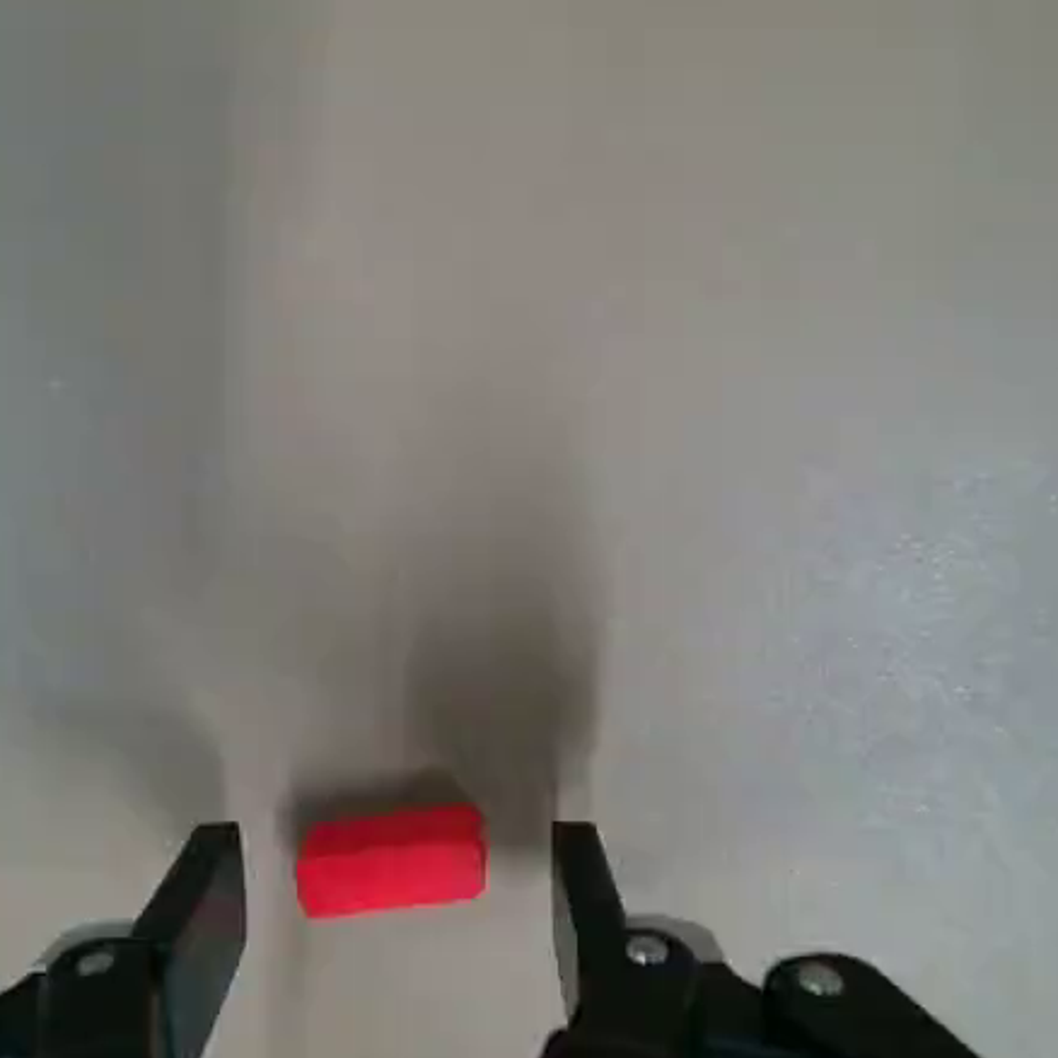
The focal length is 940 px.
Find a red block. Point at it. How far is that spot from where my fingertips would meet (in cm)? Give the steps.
Where the fingertips would meet: at (403, 863), depth ≈ 15.6 cm
Red block: at (399, 858), depth ≈ 15.8 cm
Forward = object depth − fingertip depth = 15.8 − 15.6 = 0.2 cm
Right of the fingertips ≈ -0.1 cm
Down from the fingertips ≈ 0.0 cm
Total distance = √(forward² + right² + down²) = √(0.2² + (-0.1)² + 0.0²) = 0.2 cm
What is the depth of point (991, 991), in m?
0.17
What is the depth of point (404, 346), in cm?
14.9
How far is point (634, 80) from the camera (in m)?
0.14
